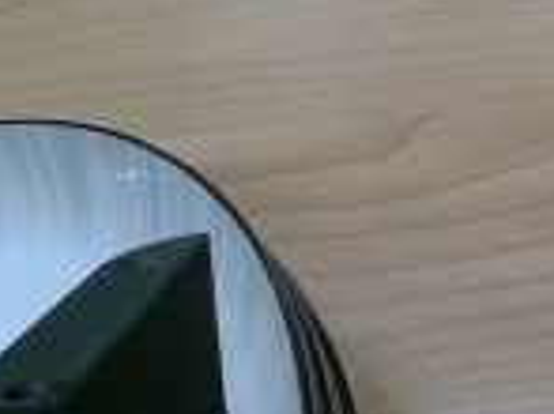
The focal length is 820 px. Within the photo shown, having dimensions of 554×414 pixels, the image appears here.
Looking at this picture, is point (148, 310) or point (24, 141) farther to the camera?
point (24, 141)

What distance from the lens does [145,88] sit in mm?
263

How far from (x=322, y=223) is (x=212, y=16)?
10.0 cm

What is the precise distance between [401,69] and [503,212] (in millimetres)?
60

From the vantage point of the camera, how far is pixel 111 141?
166mm

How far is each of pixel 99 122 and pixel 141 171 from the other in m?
0.105

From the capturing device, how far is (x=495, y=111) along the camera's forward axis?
0.663 feet

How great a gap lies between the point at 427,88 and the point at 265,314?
0.115 metres

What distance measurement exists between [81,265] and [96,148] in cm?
2.7

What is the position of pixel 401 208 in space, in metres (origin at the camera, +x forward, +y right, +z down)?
(0.195, 0.030, 0.000)

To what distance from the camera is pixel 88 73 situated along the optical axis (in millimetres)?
279

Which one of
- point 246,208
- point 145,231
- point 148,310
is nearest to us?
point 148,310

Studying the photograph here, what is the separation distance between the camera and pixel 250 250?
121mm

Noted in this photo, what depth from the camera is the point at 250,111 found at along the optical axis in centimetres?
23.8

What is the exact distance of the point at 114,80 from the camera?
270mm

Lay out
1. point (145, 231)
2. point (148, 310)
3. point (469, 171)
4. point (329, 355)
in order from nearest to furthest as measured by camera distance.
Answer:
point (148, 310) → point (329, 355) → point (145, 231) → point (469, 171)

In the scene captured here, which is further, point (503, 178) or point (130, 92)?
point (130, 92)

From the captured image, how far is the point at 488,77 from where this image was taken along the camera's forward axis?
0.210m

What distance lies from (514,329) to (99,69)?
16.8 cm

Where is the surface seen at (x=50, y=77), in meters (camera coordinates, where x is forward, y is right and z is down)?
(0.286, -0.070, -0.041)

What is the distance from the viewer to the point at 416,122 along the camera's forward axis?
0.211m

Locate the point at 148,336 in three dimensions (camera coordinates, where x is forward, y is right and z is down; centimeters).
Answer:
(8.5, -1.2, 1.3)
